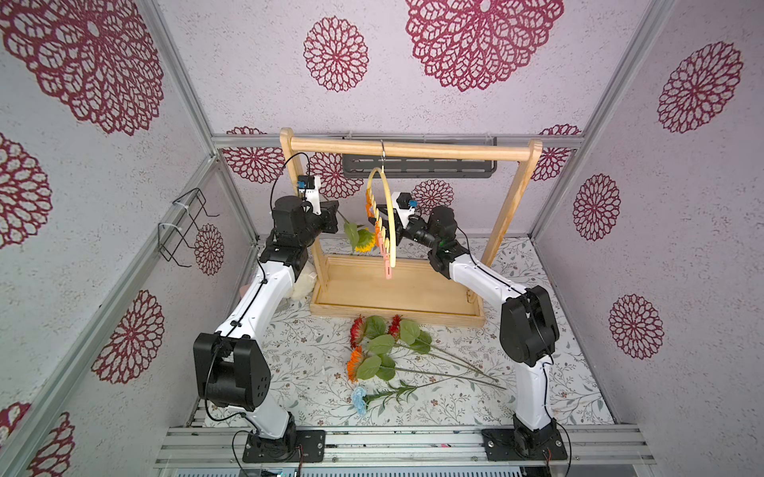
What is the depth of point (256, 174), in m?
1.05
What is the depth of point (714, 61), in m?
0.60
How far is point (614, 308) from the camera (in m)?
0.86
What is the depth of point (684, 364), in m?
0.67
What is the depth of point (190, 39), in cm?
75.4
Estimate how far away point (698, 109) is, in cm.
63.2
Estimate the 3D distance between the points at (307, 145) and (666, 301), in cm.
91.3
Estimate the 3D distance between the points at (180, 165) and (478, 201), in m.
1.00
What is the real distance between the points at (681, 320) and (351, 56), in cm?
102.6
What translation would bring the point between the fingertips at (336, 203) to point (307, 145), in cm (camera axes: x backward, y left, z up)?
16.9, 3.8, 9.0
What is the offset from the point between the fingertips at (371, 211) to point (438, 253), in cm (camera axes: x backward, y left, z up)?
8.0, -16.5, -11.6
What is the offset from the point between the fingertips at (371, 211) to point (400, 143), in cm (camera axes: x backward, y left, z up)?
17.8, -6.6, 11.2
